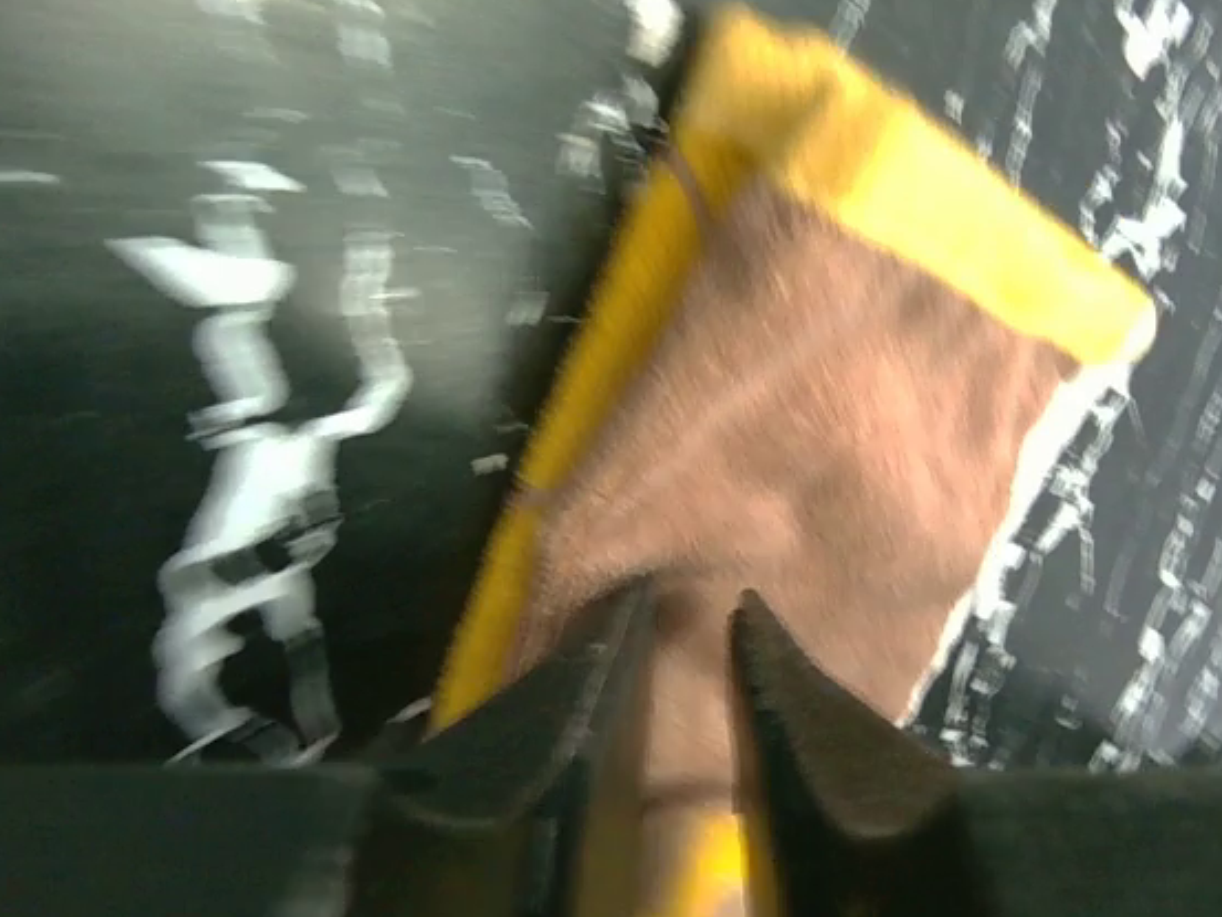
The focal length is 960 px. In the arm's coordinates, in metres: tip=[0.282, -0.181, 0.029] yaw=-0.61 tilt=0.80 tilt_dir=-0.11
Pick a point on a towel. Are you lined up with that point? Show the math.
Towel: at (860, 336)
Going straight down, the gripper lands at: (665, 587)
Offset right in the image: about 0.039 m
Offset up in the image: about 0.033 m
Image right, in the arm's axes = (cos(yaw), sin(yaw)) = (cos(-0.61), sin(-0.61)) = (0.820, -0.573)
Image up, in the arm's axes = (-sin(yaw), cos(yaw)) = (0.573, 0.820)
Move = offset right * image right + offset up * image up = 0.039 * (0.820, -0.573) + 0.033 * (0.573, 0.820) = (0.051, 0.005) m
Target = tip + move = (0.282, -0.181) + (0.051, 0.005) = (0.333, -0.176) m
Length of the move = sqrt(0.051^2 + 0.005^2) = 0.051 m
Lined up (within 0.02 m)? 0.051 >= 0.02, so no
